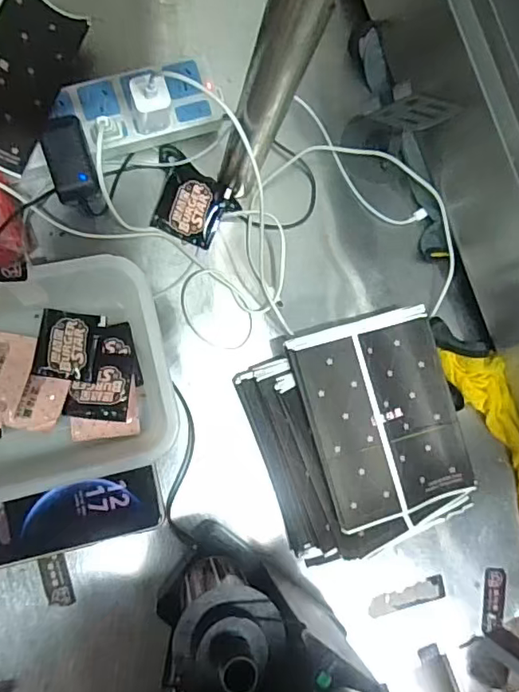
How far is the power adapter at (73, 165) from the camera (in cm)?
48.9
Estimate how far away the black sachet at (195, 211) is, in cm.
54.0
